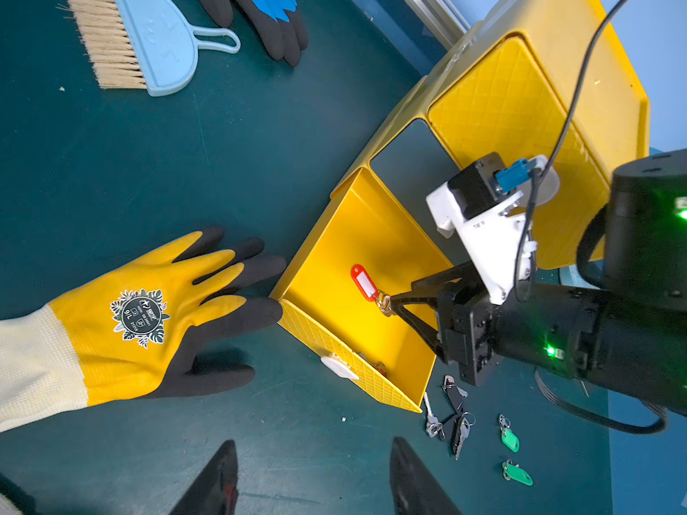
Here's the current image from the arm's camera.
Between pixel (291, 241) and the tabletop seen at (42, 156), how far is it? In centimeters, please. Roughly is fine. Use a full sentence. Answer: The Euclidean distance from the tabletop seen at (42, 156) to pixel (291, 241) measures 22 centimeters.
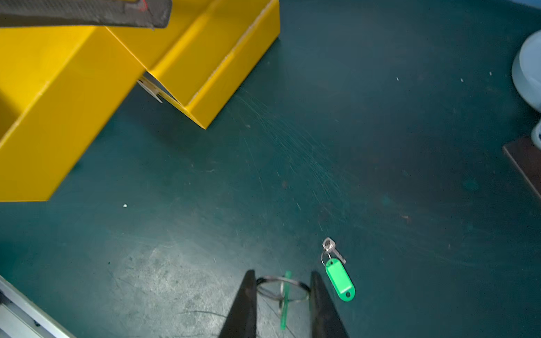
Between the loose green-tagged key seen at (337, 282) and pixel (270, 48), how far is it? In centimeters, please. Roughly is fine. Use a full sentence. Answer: The Euclidean distance from pixel (270, 48) to the loose green-tagged key seen at (337, 282) measures 35 centimeters.
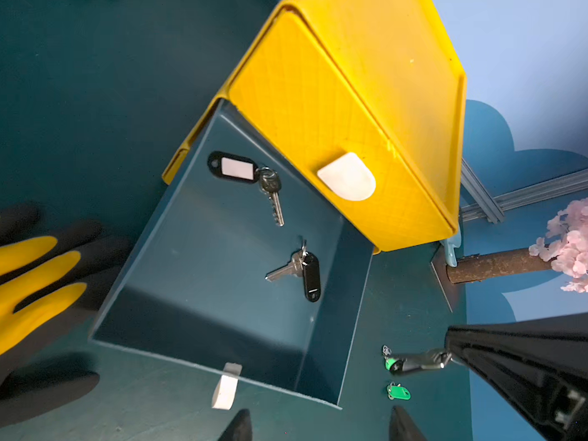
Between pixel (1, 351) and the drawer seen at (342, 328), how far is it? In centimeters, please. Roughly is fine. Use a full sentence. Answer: The Euclidean distance from the drawer seen at (342, 328) to pixel (1, 351) measures 24 centimeters.
